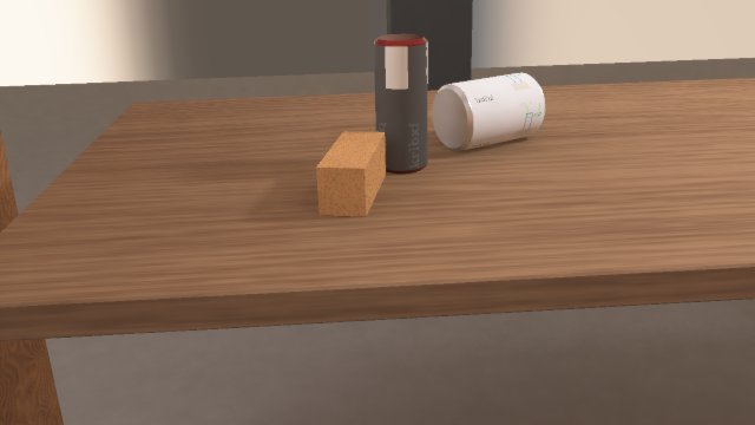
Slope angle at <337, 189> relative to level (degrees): 90°
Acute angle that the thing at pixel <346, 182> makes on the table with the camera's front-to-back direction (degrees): 10°
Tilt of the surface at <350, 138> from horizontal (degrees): 0°
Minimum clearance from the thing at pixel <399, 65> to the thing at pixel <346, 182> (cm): 0.6 centimeters
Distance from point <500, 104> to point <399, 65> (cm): 14.5 centimeters
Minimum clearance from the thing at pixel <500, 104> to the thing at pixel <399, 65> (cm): 4.7 centimeters
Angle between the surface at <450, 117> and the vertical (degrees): 0°
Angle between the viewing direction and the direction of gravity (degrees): 68°
